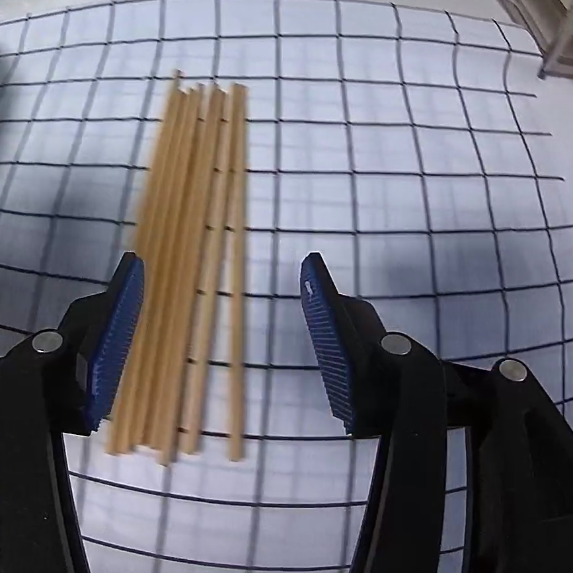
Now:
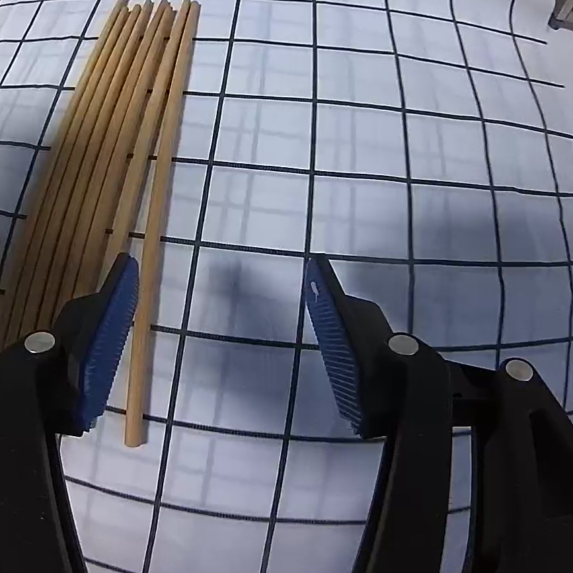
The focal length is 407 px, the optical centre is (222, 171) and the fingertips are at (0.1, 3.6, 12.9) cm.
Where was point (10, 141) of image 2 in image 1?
[91, 216]
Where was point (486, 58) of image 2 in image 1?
[486, 118]
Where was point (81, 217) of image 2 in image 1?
[172, 282]
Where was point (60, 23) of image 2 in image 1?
[118, 104]
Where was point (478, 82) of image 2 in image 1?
[479, 142]
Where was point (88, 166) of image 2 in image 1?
[173, 238]
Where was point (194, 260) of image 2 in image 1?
[272, 310]
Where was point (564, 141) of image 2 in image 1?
[551, 182]
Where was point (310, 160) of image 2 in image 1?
[354, 224]
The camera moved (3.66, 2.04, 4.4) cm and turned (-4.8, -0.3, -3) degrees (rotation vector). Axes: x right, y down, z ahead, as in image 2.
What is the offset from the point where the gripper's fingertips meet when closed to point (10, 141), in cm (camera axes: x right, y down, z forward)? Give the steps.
In image 1: (91, 216)
Lens distortion: too large to triangulate
Estimated depth ≈ 20.5 cm
Right of the camera ≈ -11.8 cm
Down from the camera ≈ -1.7 cm
Offset = (right, down, depth) − fingertips = (-11.8, -1.7, 20.5) − (0.1, 3.6, 12.9) = (-11.9, -5.3, 7.6) cm
Between the fingers? no
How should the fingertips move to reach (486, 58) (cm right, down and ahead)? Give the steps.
In image 1: (486, 118)
Lens distortion: too large to triangulate
Estimated depth ≈ 20.6 cm
Right of the camera ≈ 16.4 cm
Down from the camera ≈ -7.0 cm
Offset = (right, down, depth) − fingertips = (16.4, -7.0, 20.6) − (0.1, 3.6, 12.9) = (16.3, -10.6, 7.7) cm
Between the fingers? no
